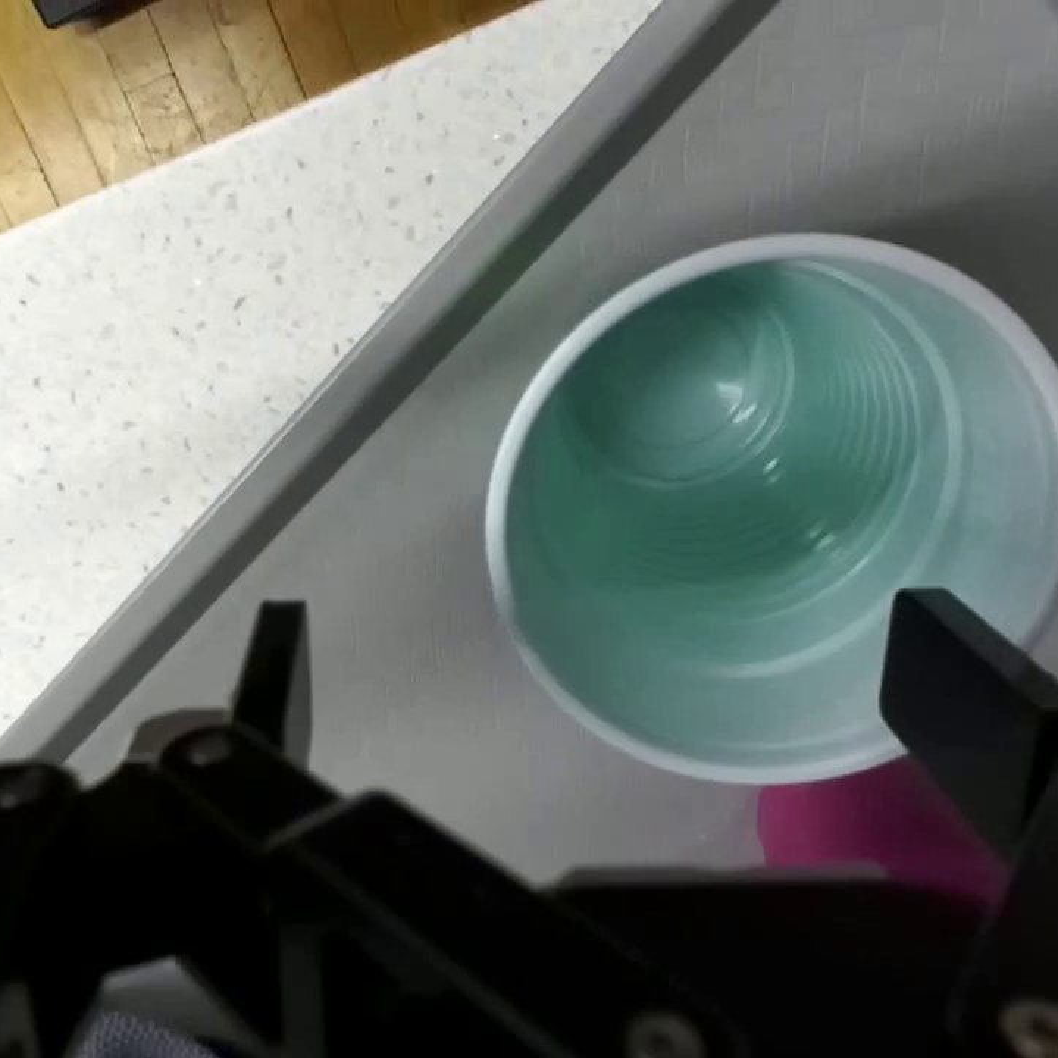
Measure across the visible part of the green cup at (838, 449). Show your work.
Actual span ≈ 9.1 cm
Edges: (560, 706), (1000, 300)
Apparent span = √((1000 − 560)² + (706 − 300)²) = 599 px
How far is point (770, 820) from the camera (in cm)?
31.3
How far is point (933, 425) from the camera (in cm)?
20.8
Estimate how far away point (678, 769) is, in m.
0.183
